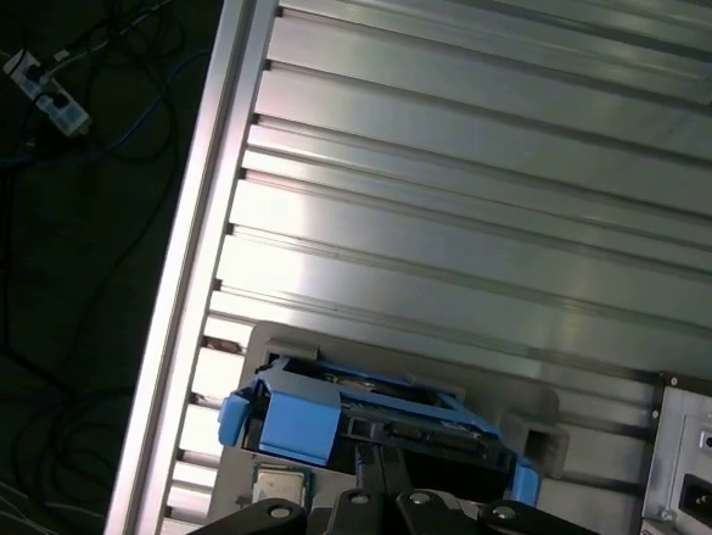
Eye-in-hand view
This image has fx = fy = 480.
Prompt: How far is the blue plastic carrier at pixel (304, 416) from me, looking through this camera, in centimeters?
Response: The blue plastic carrier at pixel (304, 416) sits about 17.2 centimeters away.

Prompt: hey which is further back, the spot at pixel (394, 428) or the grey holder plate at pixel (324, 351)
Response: I think the grey holder plate at pixel (324, 351).

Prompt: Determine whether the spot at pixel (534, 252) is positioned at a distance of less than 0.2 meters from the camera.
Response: No

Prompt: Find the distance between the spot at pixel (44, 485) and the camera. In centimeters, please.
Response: 110.5 centimeters.

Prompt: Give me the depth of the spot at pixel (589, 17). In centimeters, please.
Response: Approximately 35.7 centimeters.

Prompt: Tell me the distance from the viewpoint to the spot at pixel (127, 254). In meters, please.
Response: Estimated at 1.128 meters.

